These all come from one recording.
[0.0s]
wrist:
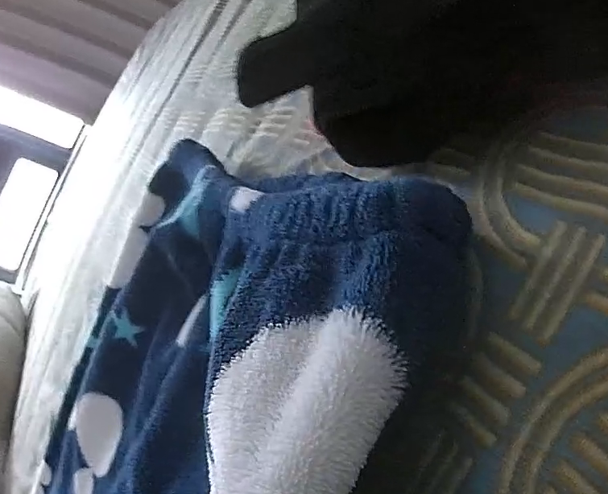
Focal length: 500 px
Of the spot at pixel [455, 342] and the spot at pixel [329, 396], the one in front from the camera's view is the spot at pixel [329, 396].
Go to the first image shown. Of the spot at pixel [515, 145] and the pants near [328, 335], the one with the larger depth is the spot at pixel [515, 145].
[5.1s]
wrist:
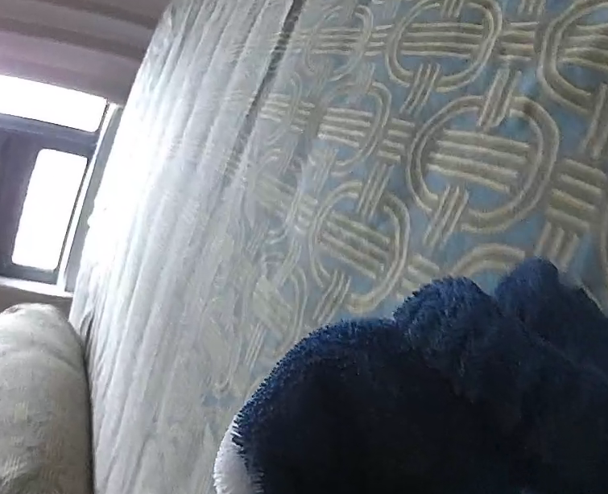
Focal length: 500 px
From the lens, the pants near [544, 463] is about 10.6cm away.
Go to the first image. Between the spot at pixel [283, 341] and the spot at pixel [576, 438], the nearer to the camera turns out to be the spot at pixel [576, 438].
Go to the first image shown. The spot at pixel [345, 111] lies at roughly 17.0cm from the camera.
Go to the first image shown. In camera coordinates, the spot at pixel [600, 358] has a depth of 10.0cm.
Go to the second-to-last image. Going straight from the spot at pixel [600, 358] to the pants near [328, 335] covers 6.7cm.
